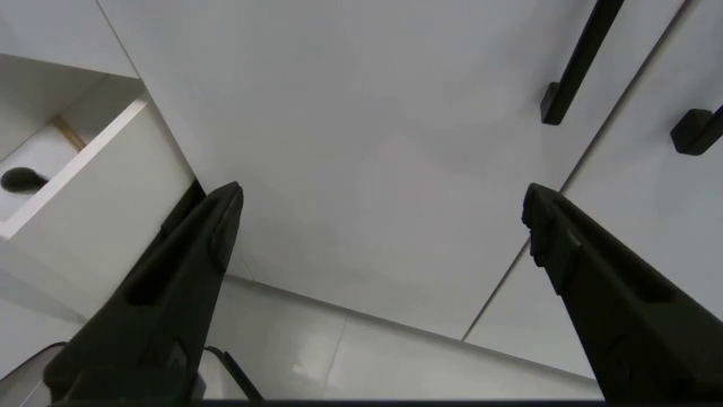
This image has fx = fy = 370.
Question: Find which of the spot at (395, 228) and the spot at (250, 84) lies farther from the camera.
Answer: spot at (395, 228)

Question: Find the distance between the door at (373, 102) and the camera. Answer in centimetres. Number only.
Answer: 29.1

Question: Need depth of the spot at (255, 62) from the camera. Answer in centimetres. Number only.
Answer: 29.5

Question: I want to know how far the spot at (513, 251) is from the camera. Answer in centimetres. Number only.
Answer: 38.5

